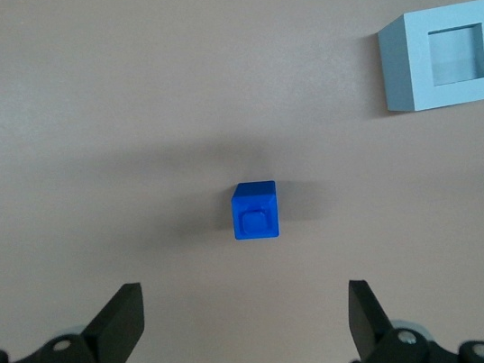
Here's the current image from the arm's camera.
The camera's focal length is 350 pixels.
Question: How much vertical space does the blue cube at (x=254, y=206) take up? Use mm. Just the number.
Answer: 75

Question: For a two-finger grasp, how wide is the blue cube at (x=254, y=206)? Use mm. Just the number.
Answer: 44

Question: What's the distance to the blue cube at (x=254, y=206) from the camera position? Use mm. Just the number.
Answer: 350

